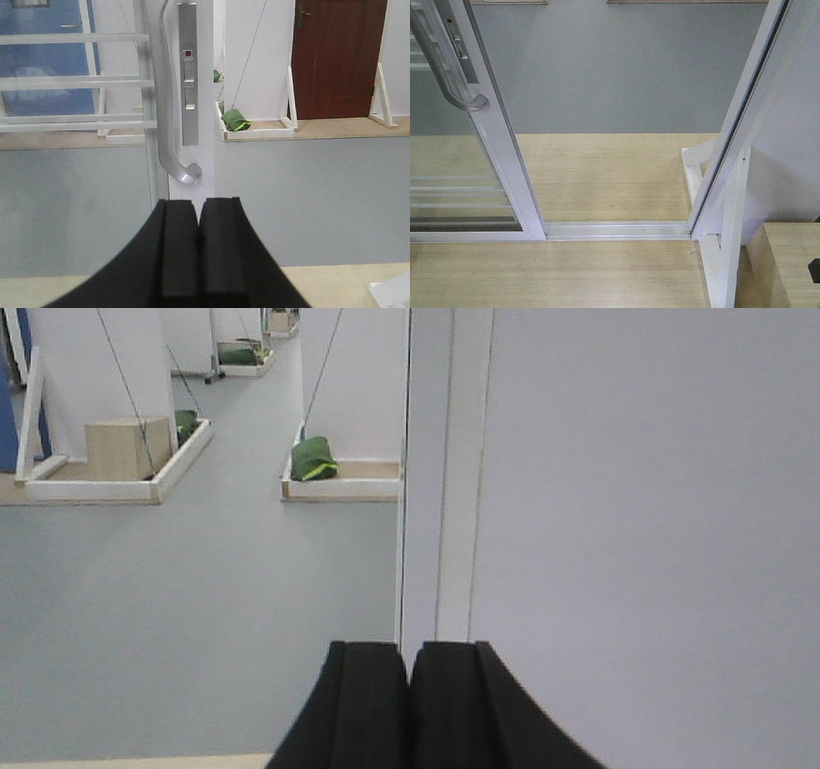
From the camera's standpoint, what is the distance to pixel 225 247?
8.6 cm

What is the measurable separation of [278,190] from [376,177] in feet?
2.231

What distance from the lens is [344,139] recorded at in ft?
8.665

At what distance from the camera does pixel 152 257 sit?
0.082m

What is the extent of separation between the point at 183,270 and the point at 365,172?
7.531 ft

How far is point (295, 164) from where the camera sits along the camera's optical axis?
2214 mm

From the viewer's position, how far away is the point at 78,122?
0.541m

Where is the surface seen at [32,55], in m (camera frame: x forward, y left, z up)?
(0.508, 0.267, 0.137)

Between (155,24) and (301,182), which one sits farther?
(301,182)

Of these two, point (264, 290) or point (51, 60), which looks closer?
point (264, 290)

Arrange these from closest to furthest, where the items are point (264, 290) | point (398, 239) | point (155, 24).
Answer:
1. point (264, 290)
2. point (155, 24)
3. point (398, 239)

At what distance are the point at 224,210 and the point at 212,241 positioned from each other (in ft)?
0.050

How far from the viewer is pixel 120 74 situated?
0.528 m

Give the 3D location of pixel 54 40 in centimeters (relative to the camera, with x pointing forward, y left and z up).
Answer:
(49.2, 22.6, 15.4)

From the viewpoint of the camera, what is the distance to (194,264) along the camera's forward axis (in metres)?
0.082

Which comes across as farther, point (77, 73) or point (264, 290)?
point (77, 73)

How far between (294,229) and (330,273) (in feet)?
1.513

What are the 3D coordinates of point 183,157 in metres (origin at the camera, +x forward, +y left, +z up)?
(0.564, 0.029, -0.031)

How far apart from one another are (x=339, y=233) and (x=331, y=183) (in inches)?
18.90

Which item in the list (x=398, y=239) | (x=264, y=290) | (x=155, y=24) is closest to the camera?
(x=264, y=290)

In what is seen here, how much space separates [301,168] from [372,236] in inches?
28.09

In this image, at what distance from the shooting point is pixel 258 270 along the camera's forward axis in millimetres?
78

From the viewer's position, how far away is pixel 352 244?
147.7 centimetres
